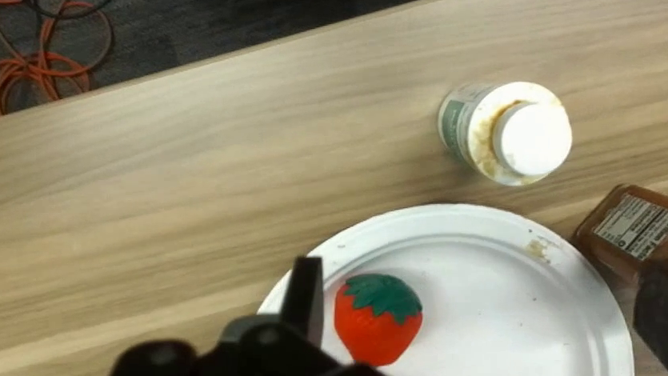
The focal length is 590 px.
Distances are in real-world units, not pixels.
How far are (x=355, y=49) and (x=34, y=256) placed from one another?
0.202 meters

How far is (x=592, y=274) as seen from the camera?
0.299 meters

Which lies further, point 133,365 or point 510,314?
point 510,314

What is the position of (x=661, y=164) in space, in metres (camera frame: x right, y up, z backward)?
(0.177, 0.013, -0.308)

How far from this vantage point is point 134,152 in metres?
0.311

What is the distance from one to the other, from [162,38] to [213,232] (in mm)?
1142

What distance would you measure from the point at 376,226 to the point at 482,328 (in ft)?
0.299

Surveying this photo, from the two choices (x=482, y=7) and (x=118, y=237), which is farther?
(x=118, y=237)

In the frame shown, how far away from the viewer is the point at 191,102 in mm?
306

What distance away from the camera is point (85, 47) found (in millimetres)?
1361

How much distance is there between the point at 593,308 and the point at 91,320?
270 mm

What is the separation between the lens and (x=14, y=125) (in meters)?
0.310

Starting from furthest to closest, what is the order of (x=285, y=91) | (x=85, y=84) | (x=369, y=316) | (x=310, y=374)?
(x=85, y=84) > (x=285, y=91) > (x=369, y=316) > (x=310, y=374)

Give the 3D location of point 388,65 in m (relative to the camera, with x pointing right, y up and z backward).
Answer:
(0.028, 0.063, -0.301)

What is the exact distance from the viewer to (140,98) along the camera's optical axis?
307 millimetres

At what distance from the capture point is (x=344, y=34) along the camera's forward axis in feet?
0.982

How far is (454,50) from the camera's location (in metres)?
0.299

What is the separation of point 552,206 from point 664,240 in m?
0.074

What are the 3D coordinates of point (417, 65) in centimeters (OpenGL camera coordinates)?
(4.3, 6.3, -30.1)

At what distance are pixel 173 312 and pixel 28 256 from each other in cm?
8.1

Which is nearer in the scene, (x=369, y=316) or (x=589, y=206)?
(x=369, y=316)

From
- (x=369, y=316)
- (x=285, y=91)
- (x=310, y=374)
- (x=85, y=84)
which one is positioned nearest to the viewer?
(x=310, y=374)

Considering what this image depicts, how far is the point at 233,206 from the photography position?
1.035 feet
